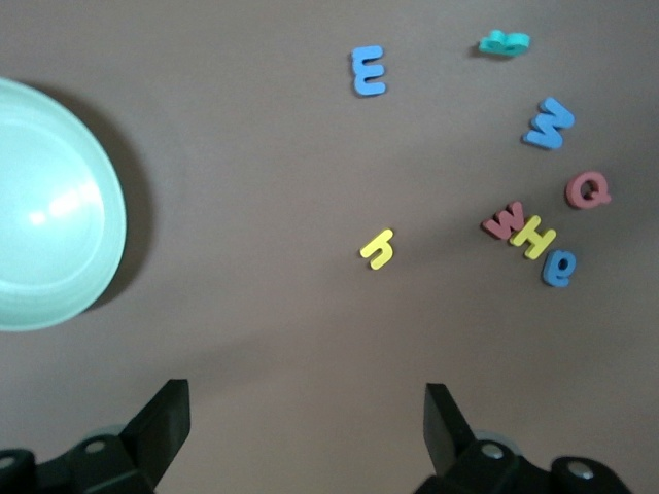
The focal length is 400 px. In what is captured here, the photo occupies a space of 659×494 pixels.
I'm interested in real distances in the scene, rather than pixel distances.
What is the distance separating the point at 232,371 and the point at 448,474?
0.32 meters

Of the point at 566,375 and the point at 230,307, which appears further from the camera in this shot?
the point at 566,375

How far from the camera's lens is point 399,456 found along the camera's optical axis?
406mm

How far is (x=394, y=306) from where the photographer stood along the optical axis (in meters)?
0.37

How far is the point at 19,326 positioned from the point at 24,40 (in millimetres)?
230

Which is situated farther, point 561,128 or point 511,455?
point 561,128

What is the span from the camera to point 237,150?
33.5 cm

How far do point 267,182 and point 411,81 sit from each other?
5.82 inches

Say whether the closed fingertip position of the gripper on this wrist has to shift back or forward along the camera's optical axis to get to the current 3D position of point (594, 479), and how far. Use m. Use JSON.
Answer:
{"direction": "back", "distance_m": 0.072}

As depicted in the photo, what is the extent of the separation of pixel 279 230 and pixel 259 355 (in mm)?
121

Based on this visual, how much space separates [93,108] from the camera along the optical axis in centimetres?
32.2

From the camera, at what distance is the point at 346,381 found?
38.5 cm

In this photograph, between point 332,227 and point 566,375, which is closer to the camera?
point 332,227

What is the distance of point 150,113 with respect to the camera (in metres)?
0.33

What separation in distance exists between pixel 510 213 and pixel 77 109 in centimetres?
37.5

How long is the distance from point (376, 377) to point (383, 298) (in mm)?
80

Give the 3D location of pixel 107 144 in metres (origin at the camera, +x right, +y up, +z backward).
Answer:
(-0.186, 0.088, -0.328)

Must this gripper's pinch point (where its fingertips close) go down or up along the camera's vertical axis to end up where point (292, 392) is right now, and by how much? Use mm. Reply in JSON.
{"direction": "down", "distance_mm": 74}

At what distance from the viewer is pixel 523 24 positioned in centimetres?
32.8

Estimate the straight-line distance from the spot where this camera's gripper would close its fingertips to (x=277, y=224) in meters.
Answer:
0.21

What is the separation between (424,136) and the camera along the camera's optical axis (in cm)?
34.2

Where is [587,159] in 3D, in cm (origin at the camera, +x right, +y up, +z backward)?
(22.8, 8.3, -35.5)

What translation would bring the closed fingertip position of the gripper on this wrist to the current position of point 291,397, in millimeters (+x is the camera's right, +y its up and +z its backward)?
(-29, -79, -221)

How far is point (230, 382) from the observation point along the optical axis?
37.8 centimetres

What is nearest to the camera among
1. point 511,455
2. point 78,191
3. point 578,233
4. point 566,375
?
point 511,455

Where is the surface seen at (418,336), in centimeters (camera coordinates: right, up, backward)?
(8.2, -8.1, -38.0)

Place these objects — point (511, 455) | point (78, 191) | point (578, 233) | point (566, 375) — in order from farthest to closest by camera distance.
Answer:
1. point (566, 375)
2. point (578, 233)
3. point (78, 191)
4. point (511, 455)
